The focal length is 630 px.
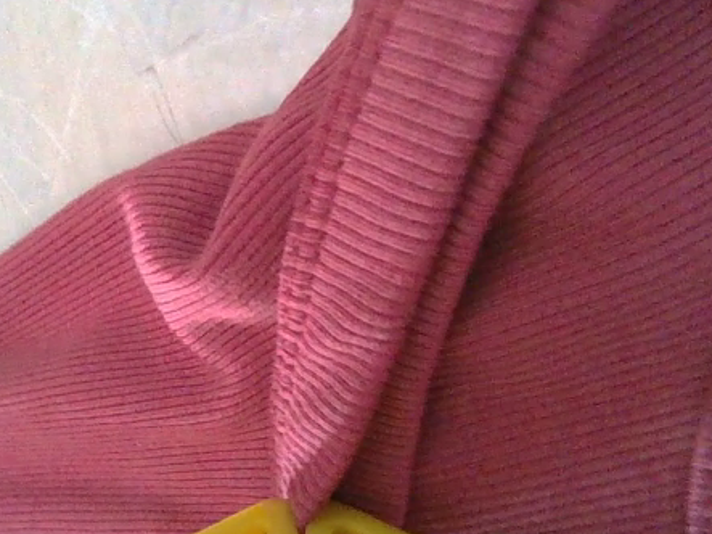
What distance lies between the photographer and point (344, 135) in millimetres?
74

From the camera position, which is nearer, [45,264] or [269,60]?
[269,60]

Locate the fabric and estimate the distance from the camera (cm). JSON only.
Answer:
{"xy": [396, 264], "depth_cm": 7.4}

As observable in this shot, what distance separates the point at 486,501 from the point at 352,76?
0.058 metres

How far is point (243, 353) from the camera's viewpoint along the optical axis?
0.331ft

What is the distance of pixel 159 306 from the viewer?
0.104m

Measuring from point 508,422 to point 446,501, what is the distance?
0.048 ft

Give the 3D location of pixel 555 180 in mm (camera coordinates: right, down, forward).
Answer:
(23, -10, 78)

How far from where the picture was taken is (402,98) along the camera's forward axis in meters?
0.071

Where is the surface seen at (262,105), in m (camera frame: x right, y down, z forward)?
(-0.014, -0.025, 0.097)

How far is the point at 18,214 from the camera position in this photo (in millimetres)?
128

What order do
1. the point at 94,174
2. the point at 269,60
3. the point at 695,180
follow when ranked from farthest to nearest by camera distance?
the point at 94,174
the point at 269,60
the point at 695,180

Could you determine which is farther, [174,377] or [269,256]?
[174,377]

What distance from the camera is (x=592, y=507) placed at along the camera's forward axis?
81mm

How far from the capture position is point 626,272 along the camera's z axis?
3.06 inches

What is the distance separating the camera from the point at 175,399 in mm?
110
